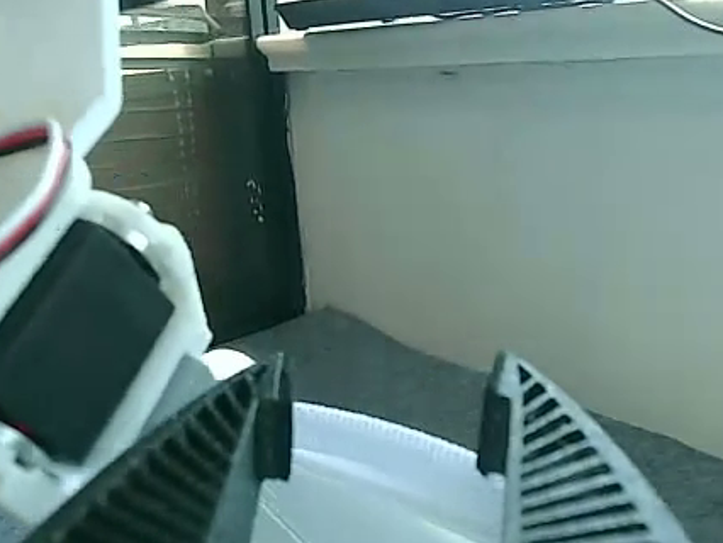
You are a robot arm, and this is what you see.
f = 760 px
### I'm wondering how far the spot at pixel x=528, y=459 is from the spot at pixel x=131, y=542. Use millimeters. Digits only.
50

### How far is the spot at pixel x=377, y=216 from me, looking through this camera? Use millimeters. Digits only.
665

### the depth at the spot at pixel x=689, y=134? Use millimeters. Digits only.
433

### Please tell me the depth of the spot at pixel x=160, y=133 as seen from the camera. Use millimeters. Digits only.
672

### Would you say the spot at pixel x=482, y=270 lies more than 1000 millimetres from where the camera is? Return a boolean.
False

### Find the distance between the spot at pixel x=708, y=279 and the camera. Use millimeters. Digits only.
451

